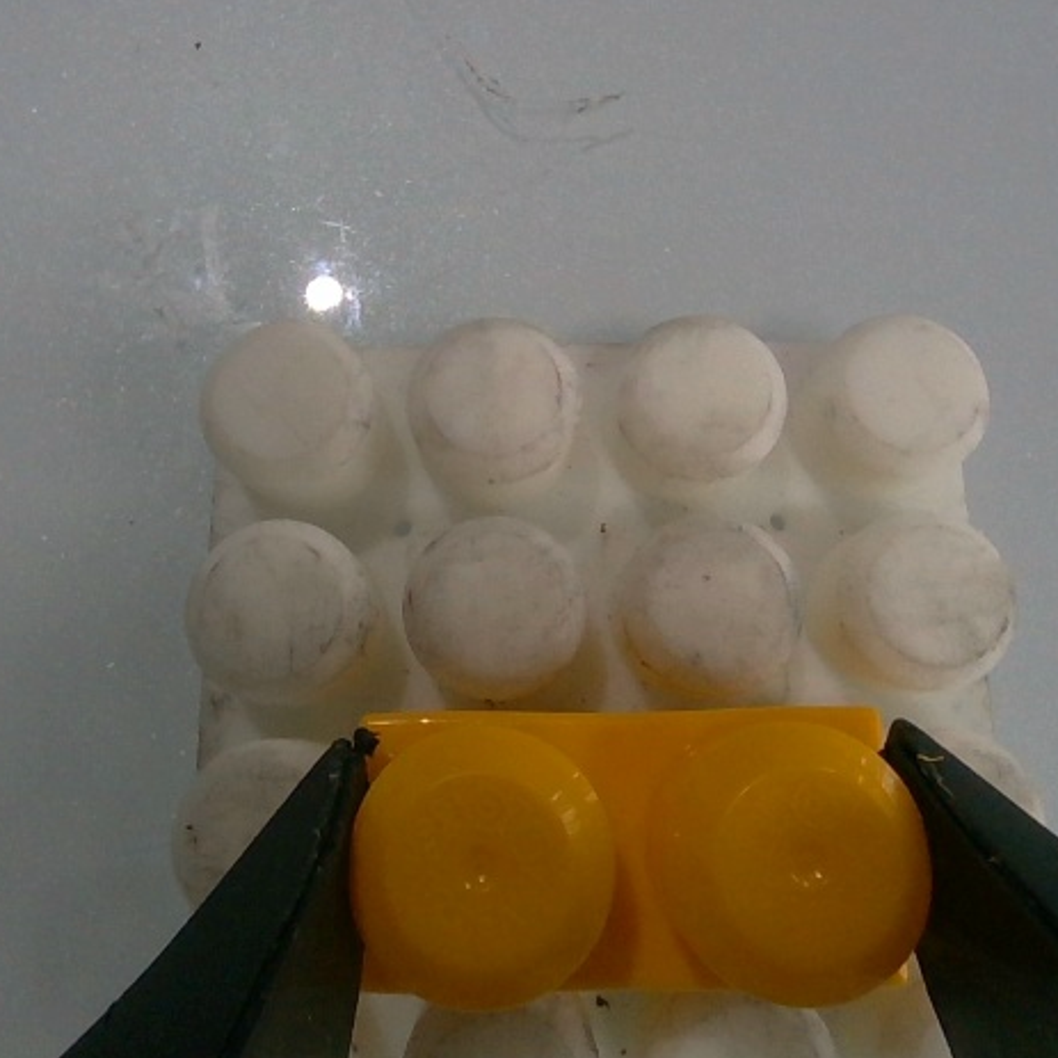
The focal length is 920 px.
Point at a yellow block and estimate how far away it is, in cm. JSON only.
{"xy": [727, 846], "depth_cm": 8.2}
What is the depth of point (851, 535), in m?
0.137
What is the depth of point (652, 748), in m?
0.095
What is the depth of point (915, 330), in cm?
14.0
